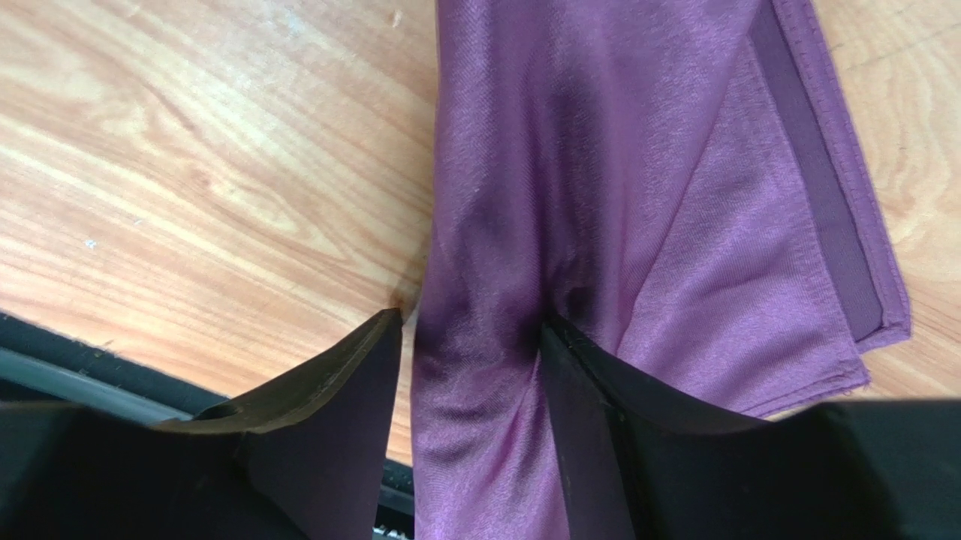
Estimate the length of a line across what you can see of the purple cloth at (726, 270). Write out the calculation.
True size ≈ 14.3 cm
Edges: (427, 270), (896, 270)
Size in pixels = 896 - 427 = 469 px
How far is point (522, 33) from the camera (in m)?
0.112
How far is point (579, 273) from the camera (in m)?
0.140
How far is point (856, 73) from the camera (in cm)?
12.1
